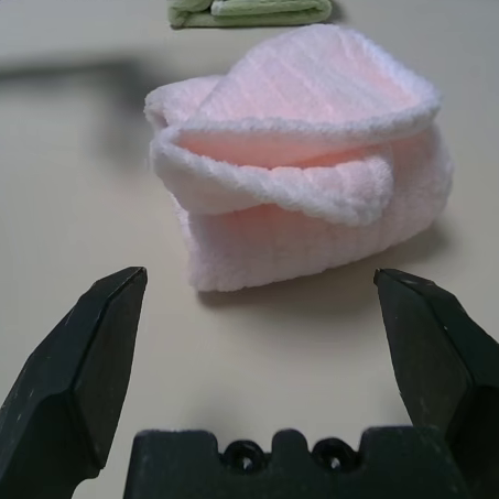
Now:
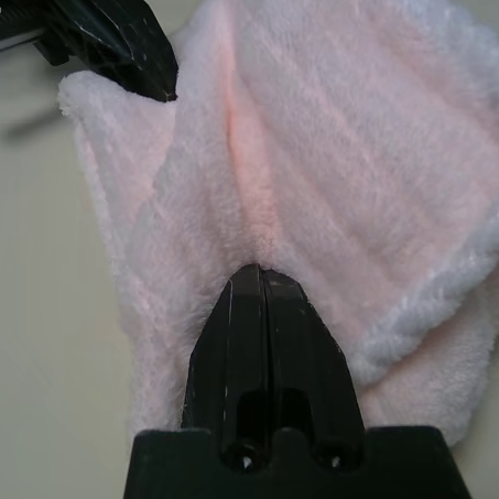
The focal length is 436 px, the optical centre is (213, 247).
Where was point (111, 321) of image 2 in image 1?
[177, 241]
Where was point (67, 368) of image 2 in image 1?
[151, 260]
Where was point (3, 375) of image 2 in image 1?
[115, 260]
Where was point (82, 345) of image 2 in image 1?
[159, 250]
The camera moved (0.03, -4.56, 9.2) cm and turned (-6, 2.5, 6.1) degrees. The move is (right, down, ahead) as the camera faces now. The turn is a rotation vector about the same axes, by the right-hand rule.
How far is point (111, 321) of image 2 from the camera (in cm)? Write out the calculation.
Match in image 1: (177, 241)
Lens distortion: small
Corrected for the turn = (177, 241) rotated by (6, -2.5, -6.1) degrees = (155, 200)
Disparity in y = 200 - 321 = -121 px
Pixels from centre = 200 - 247 = -47 px
Depth = (focal length × move down - pixels from centre × move ahead) / disparity = (436 × (-4.56) - (-47) × 9.2) / (-121) = (-1988.16 - (-432.4)) / (-121) = -1555.76 / (-121) = 12.9 cm
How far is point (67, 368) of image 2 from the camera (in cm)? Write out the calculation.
Match in image 1: (151, 260)
Lens distortion: small
Corrected for the turn = (151, 260) rotated by (6, -2.5, -6.1) degrees = (131, 222)
Disparity in y = 222 - 368 = -146 px
Pixels from centre = 222 - 247 = -25 px
Depth = (focal length × move down - pixels from centre × move ahead) / disparity = (436 × (-4.56) - (-25) × 9.2) / (-146) = (-1988.16 - (-230)) / (-146) = -1758.16 / (-146) = 12.0 cm
